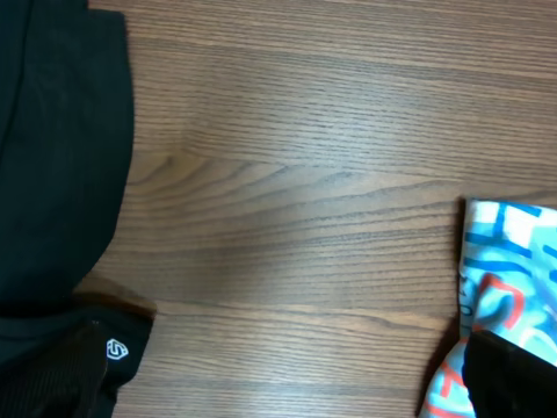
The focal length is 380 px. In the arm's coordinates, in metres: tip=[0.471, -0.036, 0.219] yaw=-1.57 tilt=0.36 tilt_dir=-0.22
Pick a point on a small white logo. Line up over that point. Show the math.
Small white logo: pixel (117, 352)
Spot straight below the gripper: (265, 222)
Error right in the picture ≈ -0.121 m
Error up in the picture ≈ -0.106 m
Picture right, in the arm's axes = (cos(yaw), sin(yaw)) = (cos(-1.57), sin(-1.57)) = (0.001, -1.000)
Picture up, in the arm's axes = (-sin(yaw), cos(yaw)) = (1.000, 0.001)
Move = error right * picture right + error up * picture up = -0.121 * (0.001, -1.000) + (-0.106) * (1.000, 0.001) = (-0.106, 0.121) m
Goal = tip + move = (0.471, -0.036) + (-0.106, 0.121) = (0.365, 0.085) m
Length of the move = sqrt((-0.106)^2 + 0.121^2) = 0.161 m
Already lined up (within 0.02 m)? 0.161 >= 0.02, so no
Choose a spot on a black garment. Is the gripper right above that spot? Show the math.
Black garment: pixel (24, 79)
Spot straight below the gripper: (265, 222)
Error right in the picture ≈ -0.181 m
Error up in the picture ≈ 0.110 m
Picture right, in the arm's axes = (cos(yaw), sin(yaw)) = (cos(-1.57), sin(-1.57)) = (0.001, -1.000)
Picture up, in the arm's axes = (-sin(yaw), cos(yaw)) = (1.000, 0.001)
Move = error right * picture right + error up * picture up = -0.181 * (0.001, -1.000) + 0.110 * (1.000, 0.001) = (0.110, 0.181) m
Goal = tip + move = (0.471, -0.036) + (0.110, 0.181) = (0.581, 0.145) m
Length of the move = sqrt(0.110^2 + 0.181^2) = 0.212 m
Lined up (within 0.02 m)? 0.212 >= 0.02, so no
